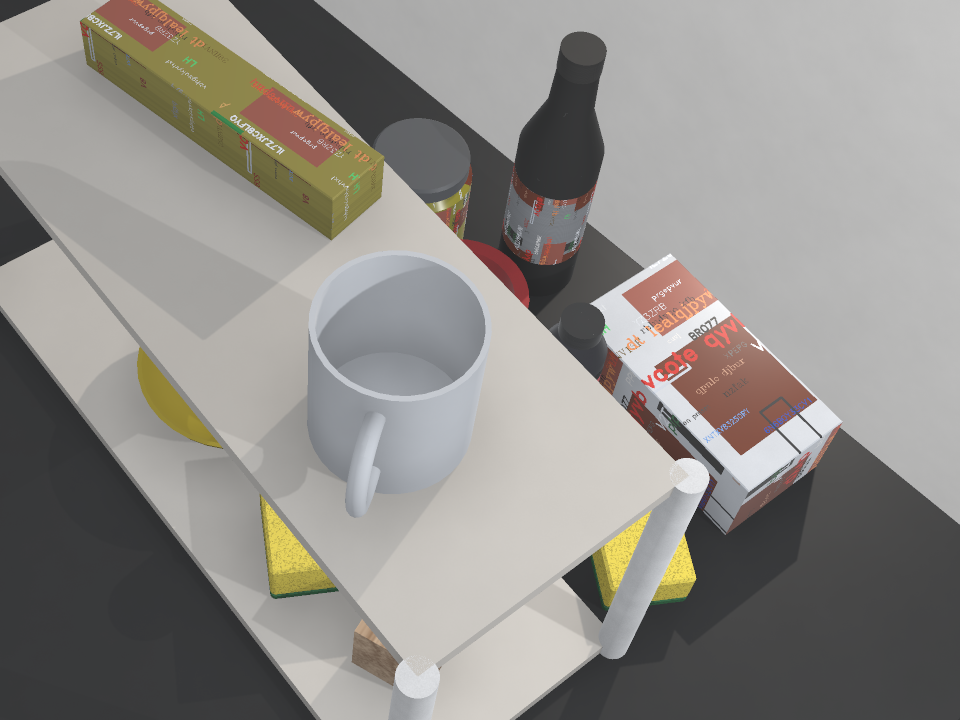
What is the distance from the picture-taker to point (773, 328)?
148.7 centimetres

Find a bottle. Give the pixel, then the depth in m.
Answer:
(557, 171), 1.006 m

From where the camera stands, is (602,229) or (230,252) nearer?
(230,252)

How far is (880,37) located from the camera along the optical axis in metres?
1.18

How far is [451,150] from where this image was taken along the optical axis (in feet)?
3.50

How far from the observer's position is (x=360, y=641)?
2.965 ft

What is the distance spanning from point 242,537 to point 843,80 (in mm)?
629

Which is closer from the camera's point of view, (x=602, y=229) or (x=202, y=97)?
(x=202, y=97)

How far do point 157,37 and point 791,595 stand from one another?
0.55 m

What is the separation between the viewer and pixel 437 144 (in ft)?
3.51

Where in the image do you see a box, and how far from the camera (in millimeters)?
(235, 112), 840 millimeters

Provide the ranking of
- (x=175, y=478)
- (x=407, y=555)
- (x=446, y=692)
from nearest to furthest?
(x=407, y=555) → (x=446, y=692) → (x=175, y=478)

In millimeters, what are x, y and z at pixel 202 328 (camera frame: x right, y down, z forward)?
(-150, -17, 802)

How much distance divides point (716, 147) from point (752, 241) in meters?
0.10

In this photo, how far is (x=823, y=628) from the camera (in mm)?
997

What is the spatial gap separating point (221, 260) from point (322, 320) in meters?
0.12

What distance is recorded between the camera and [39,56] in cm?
89.7

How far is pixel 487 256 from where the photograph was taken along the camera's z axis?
1.08 m

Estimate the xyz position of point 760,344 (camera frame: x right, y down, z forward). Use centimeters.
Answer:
(19.7, -1.1, 104.1)
